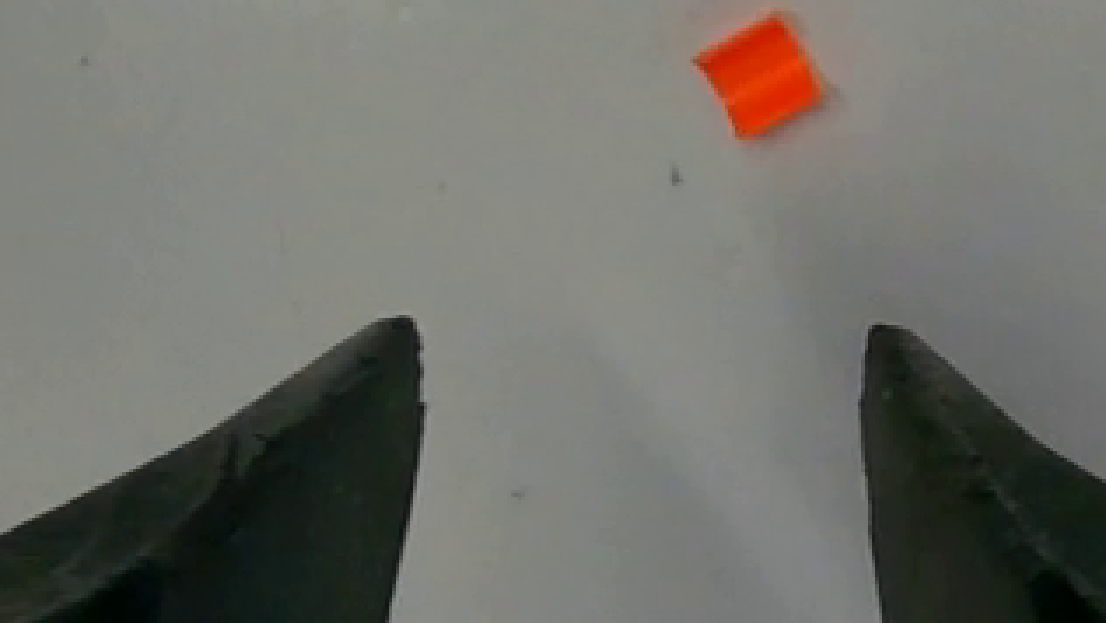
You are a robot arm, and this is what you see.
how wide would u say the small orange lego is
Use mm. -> 15
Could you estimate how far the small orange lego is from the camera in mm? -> 227
